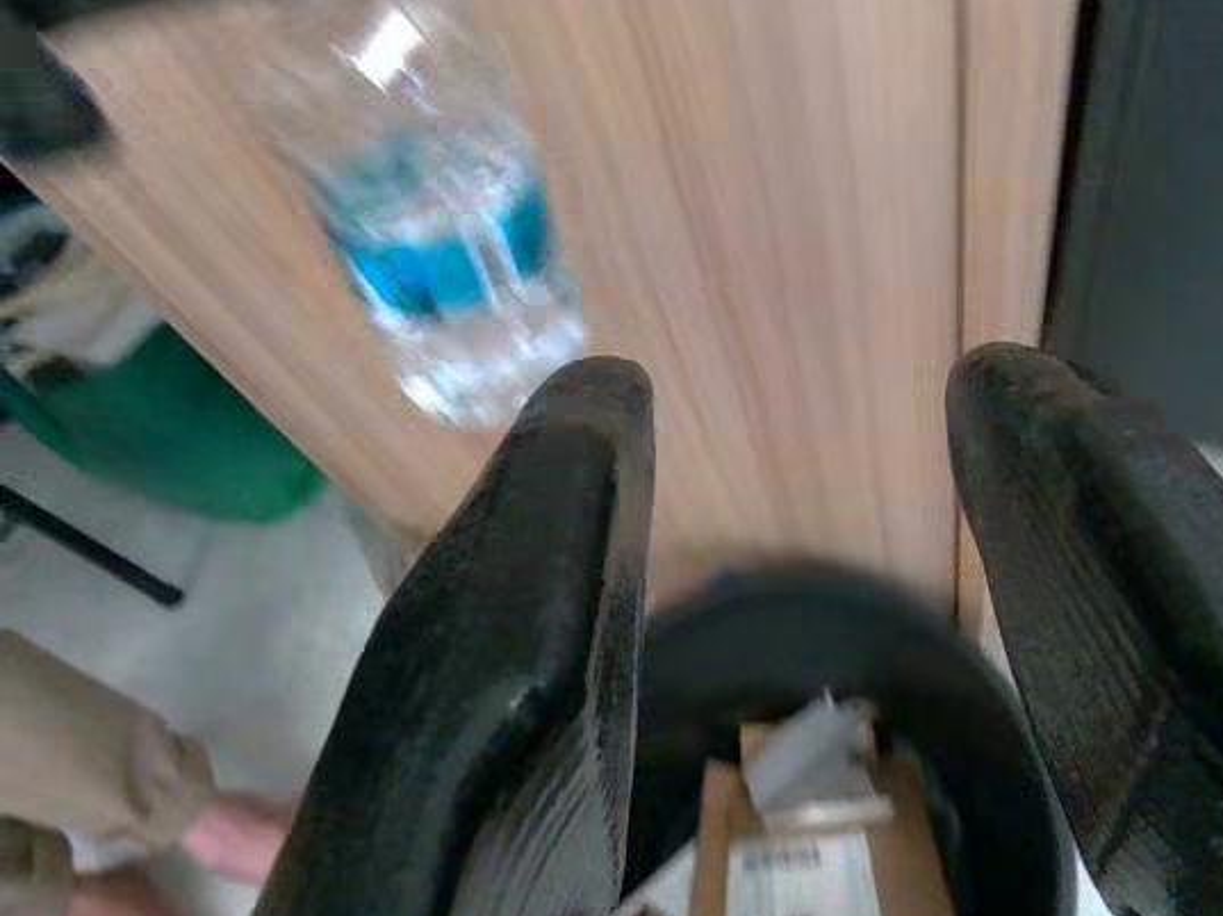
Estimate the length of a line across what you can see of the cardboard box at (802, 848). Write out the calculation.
Physical size ≈ 14.4 cm
Edge pixels: (698, 848), (934, 848)
Apparent size = 934 - 698 = 236 px
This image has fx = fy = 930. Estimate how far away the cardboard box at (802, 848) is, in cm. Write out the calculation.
Distance from the camera = focal length · physical size / apparent size = 930 · 14.4 / 236 = 56.7 cm
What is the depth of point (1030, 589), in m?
0.078
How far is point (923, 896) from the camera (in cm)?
53.3
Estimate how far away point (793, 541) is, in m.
0.540
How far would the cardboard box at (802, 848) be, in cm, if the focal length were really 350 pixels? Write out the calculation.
Distance from the camera = focal length · physical size / apparent size = 350 · 14.4 / 236 = 21.4 cm
